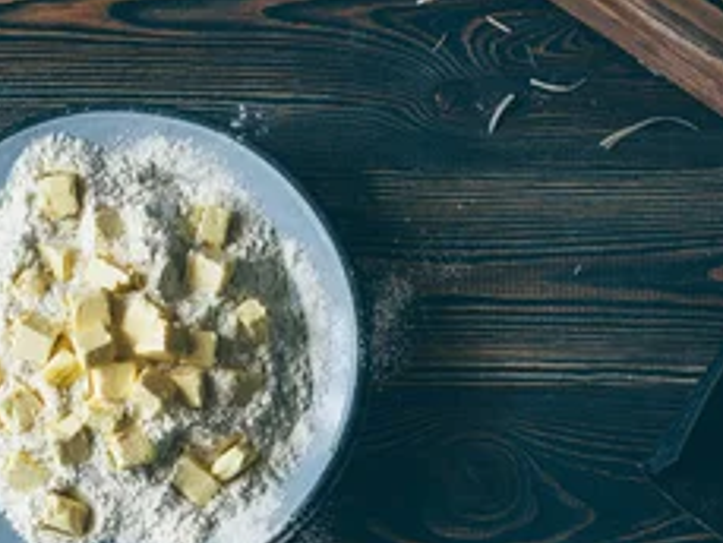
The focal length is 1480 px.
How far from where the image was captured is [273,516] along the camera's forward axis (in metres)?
1.22

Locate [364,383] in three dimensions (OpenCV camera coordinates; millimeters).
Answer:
(2, 94, 1247)

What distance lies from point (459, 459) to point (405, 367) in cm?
9

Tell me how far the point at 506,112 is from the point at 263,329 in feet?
1.07

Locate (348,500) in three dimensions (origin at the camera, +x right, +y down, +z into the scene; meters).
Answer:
(-0.01, 0.20, 1.32)

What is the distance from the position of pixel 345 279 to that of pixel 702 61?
34 centimetres

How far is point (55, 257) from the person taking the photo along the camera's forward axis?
3.98 ft

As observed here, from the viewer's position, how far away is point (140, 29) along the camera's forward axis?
1357 millimetres

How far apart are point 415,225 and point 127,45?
312 mm

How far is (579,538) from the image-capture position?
1345 mm

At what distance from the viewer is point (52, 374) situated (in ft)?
3.87

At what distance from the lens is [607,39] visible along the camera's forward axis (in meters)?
1.39

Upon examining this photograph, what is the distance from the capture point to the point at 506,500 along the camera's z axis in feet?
4.39

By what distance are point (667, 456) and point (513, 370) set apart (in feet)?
0.51

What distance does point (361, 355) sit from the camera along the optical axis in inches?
48.8

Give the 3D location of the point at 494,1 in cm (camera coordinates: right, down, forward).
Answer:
(12, -25, 139)

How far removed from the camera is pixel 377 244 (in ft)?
4.45

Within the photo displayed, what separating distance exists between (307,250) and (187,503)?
236 mm
